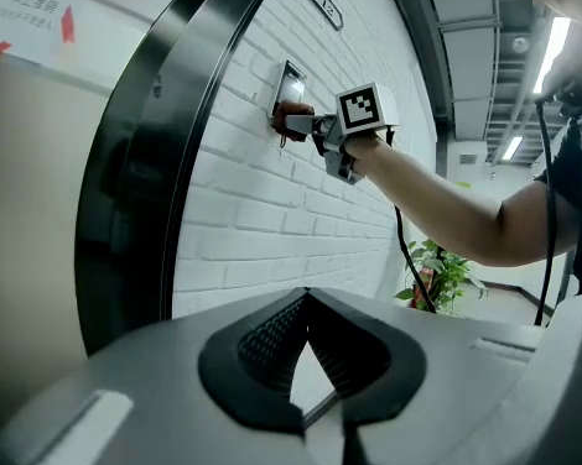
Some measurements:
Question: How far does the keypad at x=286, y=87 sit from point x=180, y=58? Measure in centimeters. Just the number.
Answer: 23.2

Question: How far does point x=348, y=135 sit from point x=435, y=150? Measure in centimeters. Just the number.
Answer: 367.8

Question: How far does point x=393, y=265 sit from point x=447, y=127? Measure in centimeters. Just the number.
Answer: 329.0

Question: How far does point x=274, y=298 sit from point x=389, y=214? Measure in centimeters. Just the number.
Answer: 113.0

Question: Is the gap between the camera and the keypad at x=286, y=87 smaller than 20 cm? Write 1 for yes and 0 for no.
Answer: 0

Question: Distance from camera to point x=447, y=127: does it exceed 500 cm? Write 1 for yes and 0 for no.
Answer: 0

